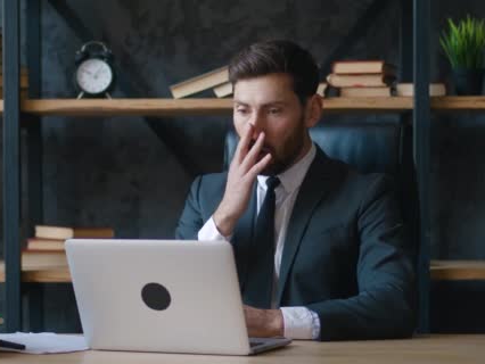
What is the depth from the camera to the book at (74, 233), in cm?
301.6
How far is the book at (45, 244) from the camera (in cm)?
300.0
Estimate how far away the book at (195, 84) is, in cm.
294.1
